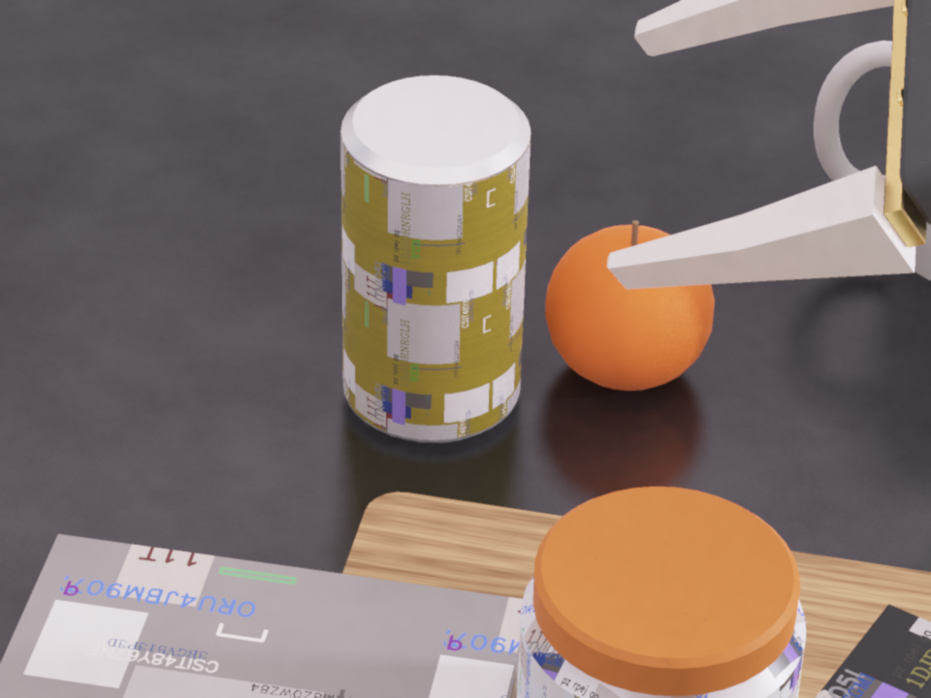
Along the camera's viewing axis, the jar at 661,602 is 0.801 m out.
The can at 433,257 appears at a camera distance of 0.964 m.
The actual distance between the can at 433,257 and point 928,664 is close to 0.449 m.
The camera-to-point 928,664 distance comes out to 0.535 m.
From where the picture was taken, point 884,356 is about 1.067 m away.
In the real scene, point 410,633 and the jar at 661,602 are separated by 0.132 m, point to point.
